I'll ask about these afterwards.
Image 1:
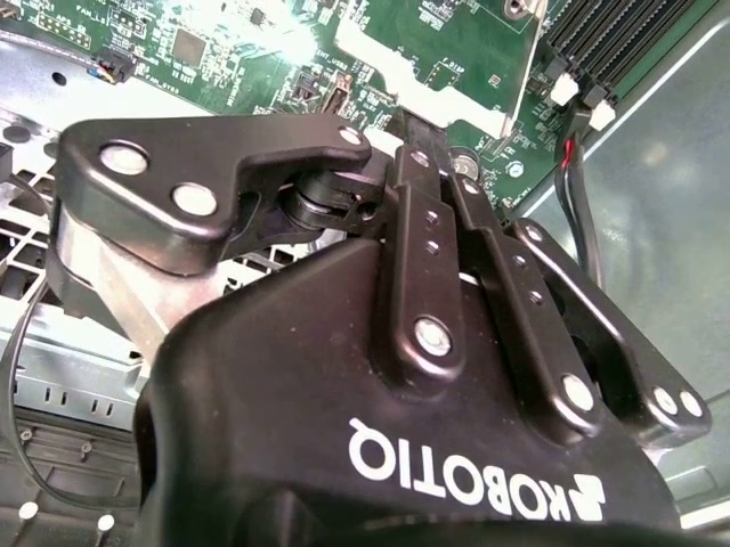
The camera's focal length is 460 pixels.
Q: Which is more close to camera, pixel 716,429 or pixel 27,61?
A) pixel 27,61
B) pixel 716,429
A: B
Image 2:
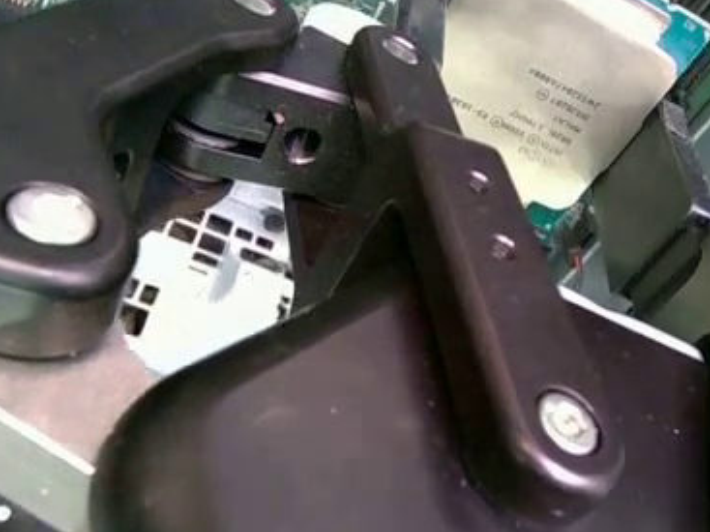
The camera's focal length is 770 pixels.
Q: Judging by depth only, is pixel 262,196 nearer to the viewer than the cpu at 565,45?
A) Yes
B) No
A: B
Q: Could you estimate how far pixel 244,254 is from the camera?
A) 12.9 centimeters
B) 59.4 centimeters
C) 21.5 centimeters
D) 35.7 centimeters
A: D
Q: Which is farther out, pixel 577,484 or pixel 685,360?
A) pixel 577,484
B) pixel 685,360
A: B
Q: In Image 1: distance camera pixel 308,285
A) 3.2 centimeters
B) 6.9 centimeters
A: B
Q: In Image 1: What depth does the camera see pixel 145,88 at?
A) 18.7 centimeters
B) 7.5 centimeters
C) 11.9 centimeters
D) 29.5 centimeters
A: A
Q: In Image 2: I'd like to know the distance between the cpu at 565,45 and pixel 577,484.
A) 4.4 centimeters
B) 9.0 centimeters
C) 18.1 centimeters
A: B
